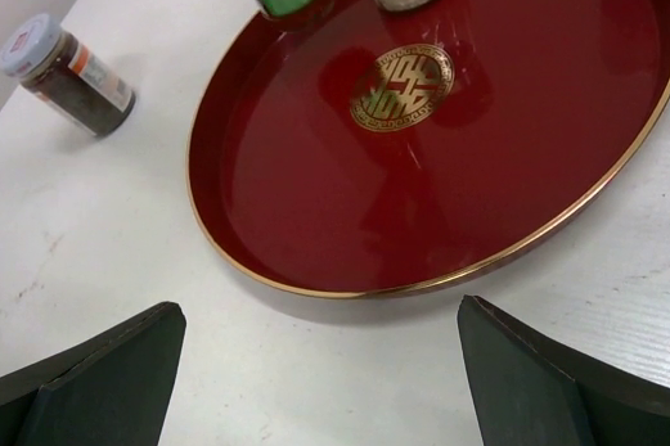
> Is the red tray located at column 533, row 79 less than 30 centimeters from the gripper's fingertips?
(1) No
(2) Yes
(2)
> What side-to-side motion aligns the claw with the gold emblem located at column 409, row 80?
(1) left by 5.2 centimeters
(2) right by 5.2 centimeters
(2)
> How far forward, along the gripper's axis, is the gold emblem located at column 409, row 80 from the tips of the jaws?
(1) 12.4 centimeters
(2) 33.1 centimeters
(3) 20.2 centimeters
(3)
